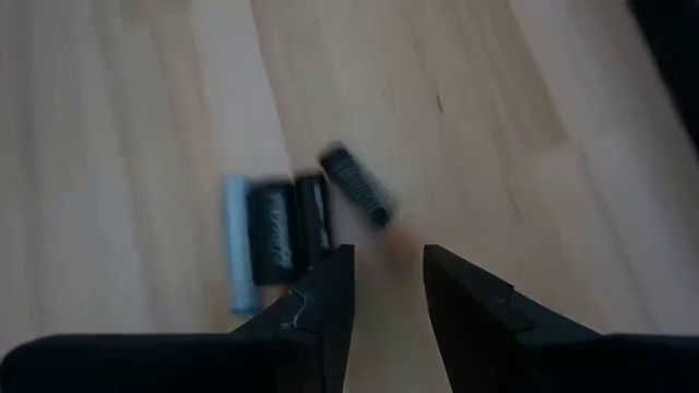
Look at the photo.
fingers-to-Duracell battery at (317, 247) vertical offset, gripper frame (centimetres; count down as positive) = -0.6
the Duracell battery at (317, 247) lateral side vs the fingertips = left
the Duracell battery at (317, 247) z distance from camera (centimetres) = 10.3
